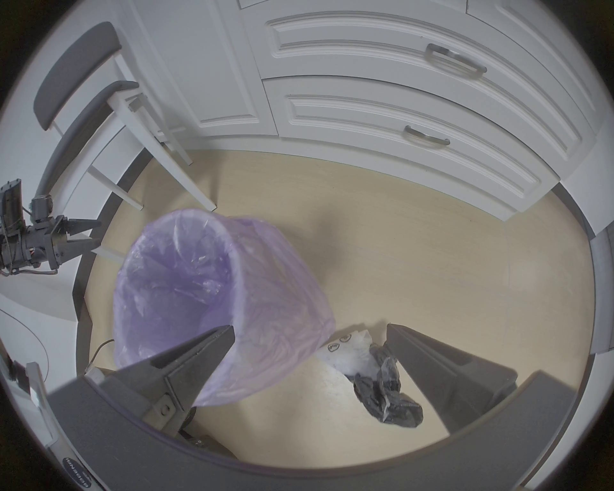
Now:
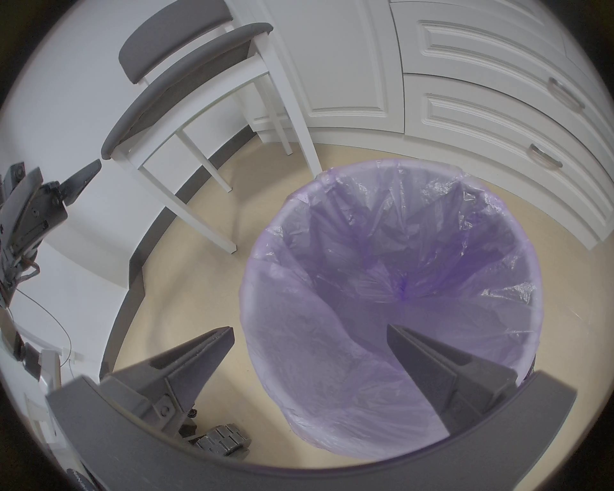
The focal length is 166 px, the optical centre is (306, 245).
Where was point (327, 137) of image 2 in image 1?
[219, 144]
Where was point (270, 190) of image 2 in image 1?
[172, 205]
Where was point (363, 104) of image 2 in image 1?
[237, 113]
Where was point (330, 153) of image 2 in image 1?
[225, 158]
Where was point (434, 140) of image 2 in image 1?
[305, 137]
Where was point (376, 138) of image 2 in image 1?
[258, 141]
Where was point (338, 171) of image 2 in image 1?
[151, 224]
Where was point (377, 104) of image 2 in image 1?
[248, 111]
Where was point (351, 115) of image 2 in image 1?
[231, 123]
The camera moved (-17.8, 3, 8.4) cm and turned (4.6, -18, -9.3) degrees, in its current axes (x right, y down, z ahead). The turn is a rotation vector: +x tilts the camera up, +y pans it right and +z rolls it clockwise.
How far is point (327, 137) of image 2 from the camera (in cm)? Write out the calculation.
Match in image 1: (219, 144)
Lens distortion: too large to triangulate
Depth ≈ 59.9 cm
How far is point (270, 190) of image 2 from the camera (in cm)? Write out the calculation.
Match in image 1: (172, 205)
Lens distortion: too large to triangulate
Depth ≈ 60.2 cm
